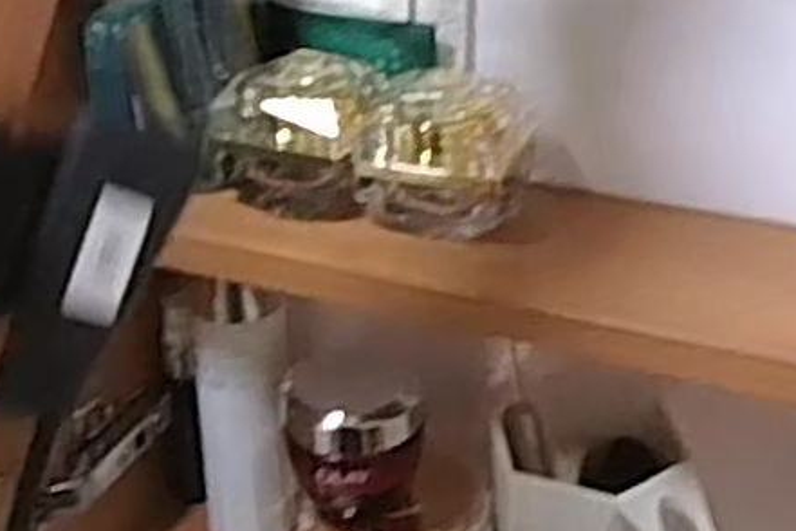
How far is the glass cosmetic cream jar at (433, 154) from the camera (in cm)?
49.9
